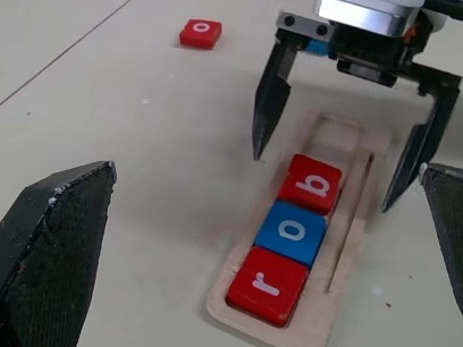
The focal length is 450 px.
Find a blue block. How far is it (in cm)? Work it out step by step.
Location: (292, 230)
Edge pixels: (264, 220), (320, 243)
Span in pixels = √((320 - 264)² + (243 - 220)²) = 61 px
Physical span ≈ 3.1 cm
Distance = focal length · physical span / span in pixels = 450 · 3.1 / 61 = 22.9 cm
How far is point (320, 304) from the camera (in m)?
0.210
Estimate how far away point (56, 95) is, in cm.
32.1
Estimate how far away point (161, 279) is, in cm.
21.5
